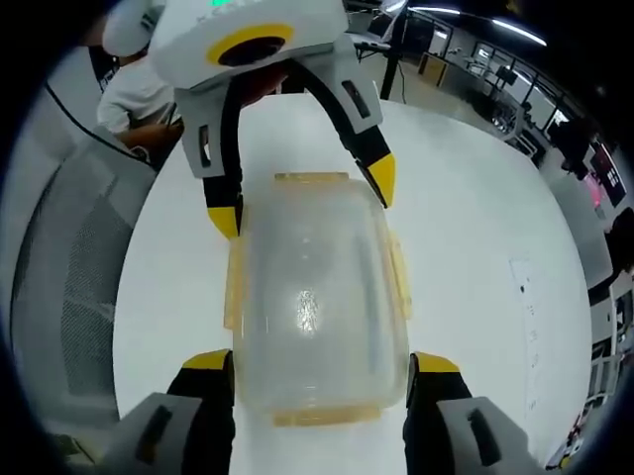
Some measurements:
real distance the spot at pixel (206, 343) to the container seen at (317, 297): 120mm
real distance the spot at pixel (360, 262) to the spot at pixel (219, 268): 144mm
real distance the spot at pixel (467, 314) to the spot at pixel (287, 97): 533mm
